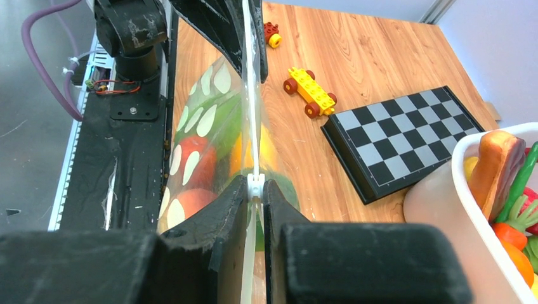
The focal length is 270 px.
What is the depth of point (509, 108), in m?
0.614
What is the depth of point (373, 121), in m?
0.483
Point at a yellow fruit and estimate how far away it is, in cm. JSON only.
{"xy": [236, 152], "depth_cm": 17.5}
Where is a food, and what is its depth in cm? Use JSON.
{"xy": [501, 149], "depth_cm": 27.0}
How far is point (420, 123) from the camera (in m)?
0.508
